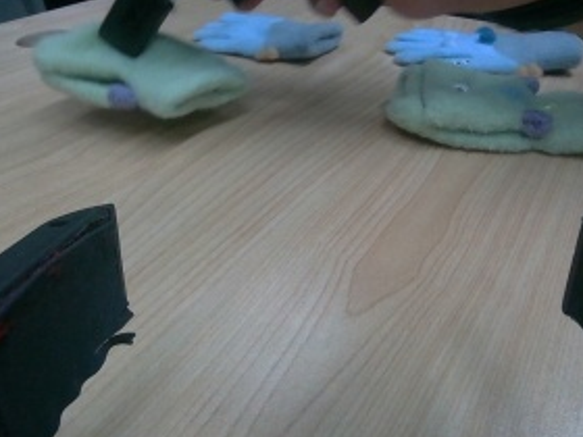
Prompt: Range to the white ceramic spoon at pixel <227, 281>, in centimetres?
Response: not in frame

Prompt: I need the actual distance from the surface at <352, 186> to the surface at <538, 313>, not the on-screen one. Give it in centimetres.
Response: around 9.7 cm

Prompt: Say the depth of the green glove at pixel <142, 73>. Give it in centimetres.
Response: around 23.6 cm

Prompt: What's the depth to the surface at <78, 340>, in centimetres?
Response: around 7.6 cm

